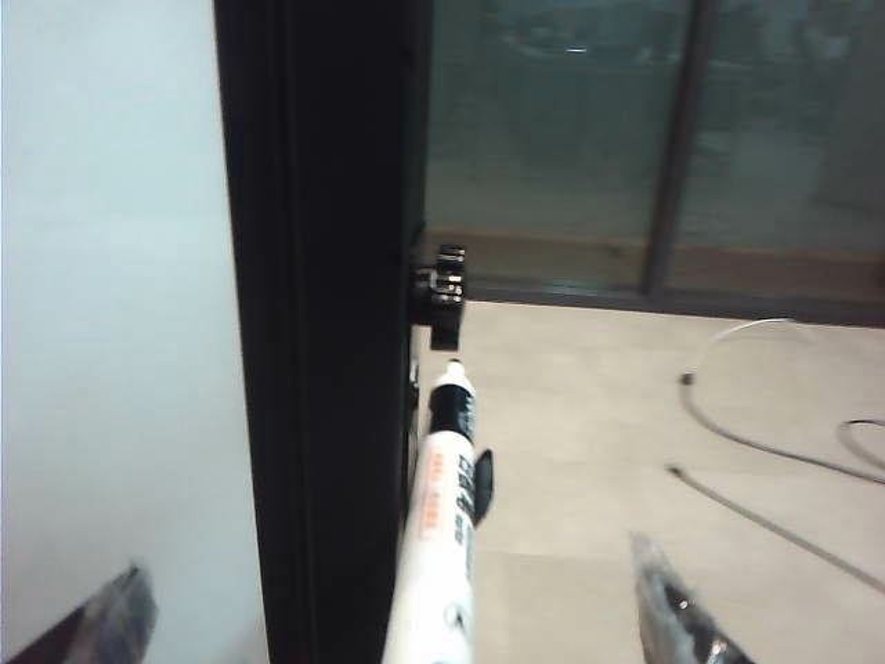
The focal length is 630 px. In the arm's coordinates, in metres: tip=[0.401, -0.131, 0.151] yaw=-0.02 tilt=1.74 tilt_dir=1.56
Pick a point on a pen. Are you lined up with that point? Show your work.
Pen: pixel (445, 513)
Spot straight below the gripper: (388, 662)
Offset right in the image ≈ 0.008 m
Offset up in the image ≈ 0.038 m
Image right, in the arm's axes = (cos(yaw), sin(yaw)) = (cos(-0.02), sin(-0.02)) = (1.000, -0.020)
Image up, in the arm's axes = (-sin(yaw), cos(yaw)) = (0.020, 1.000)
Move = offset right × image right + offset up × image up = 0.008 × (1.000, -0.020) + 0.038 × (0.020, 1.000) = (0.009, 0.038) m
Target = tip + move = (0.401, -0.131) + (0.009, 0.038) = (0.410, -0.093) m
Length of the move = √(0.009² + 0.038²) = 0.039 m
Lined up (within 0.02 m)? 0.039 ≥ 0.02, so no
